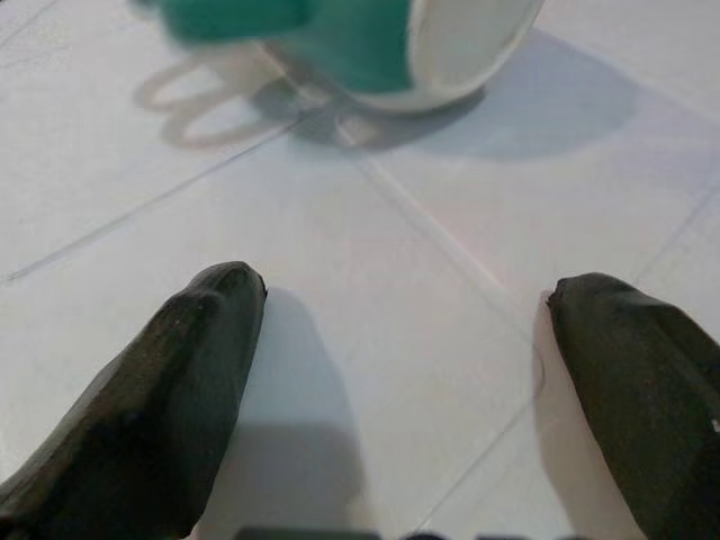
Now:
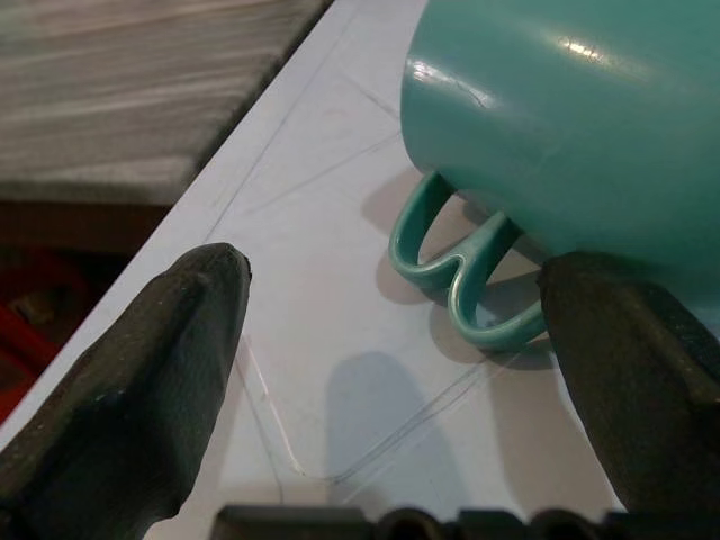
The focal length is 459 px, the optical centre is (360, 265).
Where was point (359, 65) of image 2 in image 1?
out of view
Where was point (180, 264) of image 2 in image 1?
on the gripper
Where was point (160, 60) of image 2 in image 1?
out of view
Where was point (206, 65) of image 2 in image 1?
out of view
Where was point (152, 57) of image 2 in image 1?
out of view
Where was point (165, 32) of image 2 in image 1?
out of view
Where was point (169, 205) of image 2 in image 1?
out of view
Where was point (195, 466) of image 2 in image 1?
on the gripper
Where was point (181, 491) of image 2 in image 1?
on the gripper
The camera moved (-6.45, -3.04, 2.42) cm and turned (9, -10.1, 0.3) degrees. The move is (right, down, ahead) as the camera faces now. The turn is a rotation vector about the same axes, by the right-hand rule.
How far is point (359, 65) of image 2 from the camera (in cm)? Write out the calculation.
Same point in image 1: out of view, so can't triangulate
Depth by eye ≈ 26.9 cm
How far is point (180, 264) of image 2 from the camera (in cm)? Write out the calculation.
Same point in image 1: it moves with the camera, so can't triangulate
Depth by eye ≈ 8.1 cm
